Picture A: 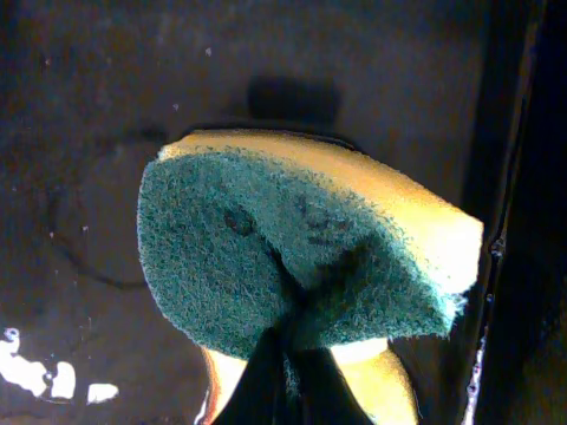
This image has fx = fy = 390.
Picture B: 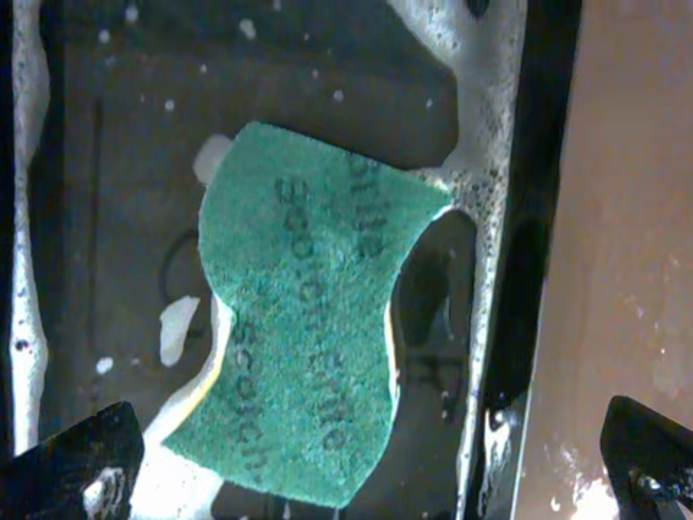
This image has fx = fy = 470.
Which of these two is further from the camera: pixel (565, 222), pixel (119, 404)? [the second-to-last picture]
pixel (119, 404)
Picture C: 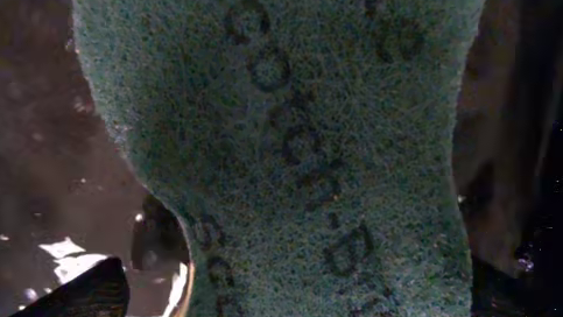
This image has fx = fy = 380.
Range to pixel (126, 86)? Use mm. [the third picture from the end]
approximately 98 mm
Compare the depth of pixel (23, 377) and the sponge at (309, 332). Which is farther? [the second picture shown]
pixel (23, 377)
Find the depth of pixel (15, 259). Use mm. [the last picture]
approximately 113 mm
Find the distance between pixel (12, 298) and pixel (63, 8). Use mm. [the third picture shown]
approximately 88 mm
